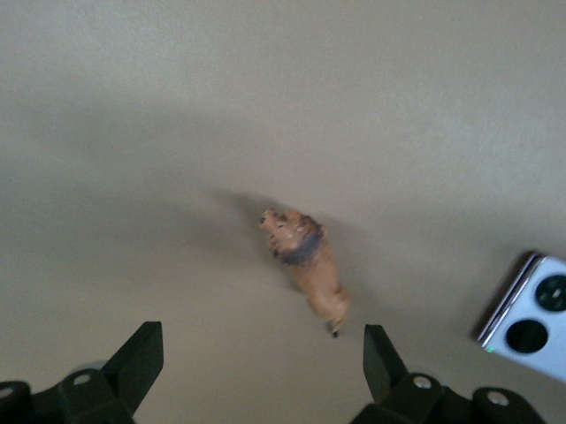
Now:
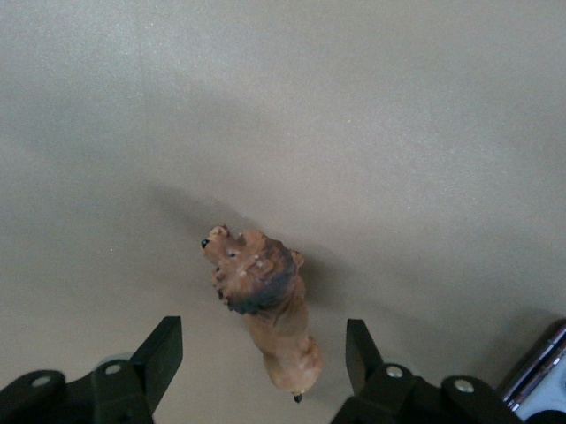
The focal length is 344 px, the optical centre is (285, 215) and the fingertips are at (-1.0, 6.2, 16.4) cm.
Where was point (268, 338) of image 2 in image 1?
[308, 281]
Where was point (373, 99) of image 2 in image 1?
[363, 105]
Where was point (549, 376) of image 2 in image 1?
[522, 294]
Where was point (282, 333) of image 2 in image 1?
[318, 277]
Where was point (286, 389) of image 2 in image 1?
[326, 318]
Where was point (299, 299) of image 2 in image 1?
[328, 253]
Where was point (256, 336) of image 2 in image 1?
[299, 280]
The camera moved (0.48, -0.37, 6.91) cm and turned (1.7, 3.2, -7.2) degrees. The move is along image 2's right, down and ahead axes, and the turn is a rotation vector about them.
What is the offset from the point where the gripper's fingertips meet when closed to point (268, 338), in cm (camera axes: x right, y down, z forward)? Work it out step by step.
Match in image 1: (308, 281)
Lens distortion: small
With the camera's turn undone = (308, 281) rotated by (-1.7, -3.2, 7.2) degrees = (280, 293)
Shift in y = 293 - 338 = -45 px
Pixels from centre = 293 - 215 = 78 px
Depth = (focal length * move down - pixels from centre * move ahead) / shift = (344 * (-0.37) - 78 * 6.91) / (-45) = (-127.28 - 538.98) / (-45) = -666.26 / (-45) = 14.8 cm
Right of the camera = (x - centre x) * depth / focal length = (268 - 285) * 14.8 / 344 = -0.7 cm
Down from the camera = (y - centre y) * depth / focal length = (338 - 215) * 14.8 / 344 = 5.3 cm
Offset = (right, down, depth) - fingertips = (-0.7, 5.3, 14.8) - (-1.0, 6.2, 16.4) = (0.3, -0.9, -1.6) cm
Is that point where the fingertips would close? maybe
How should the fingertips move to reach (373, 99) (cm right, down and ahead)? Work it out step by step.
Match in image 1: (363, 105)
Lens distortion: small
With the camera's turn undone = (363, 105) rotated by (-1.7, -3.2, 7.2) degrees = (355, 127)
Shift in y = 127 - 99 = 28 px
Pixels from centre = 127 - 215 = -88 px
Depth = (focal length * move down - pixels from centre * move ahead) / shift = (344 * (-0.37) - (-88) * 6.91) / 28 = (-127.28 - (-608.08)) / 28 = 480.8 / 28 = 17.2 cm
Right of the camera = (x - centre x) * depth / focal length = (373 - 285) * 17.2 / 344 = 4.4 cm
Down from the camera = (y - centre y) * depth / focal length = (99 - 215) * 17.2 / 344 = -5.8 cm
Offset = (right, down, depth) - fingertips = (4.4, -5.8, 17.2) - (-1.0, 6.2, 16.4) = (5.4, -12.0, 0.8) cm
Is that point where the fingertips would close? no
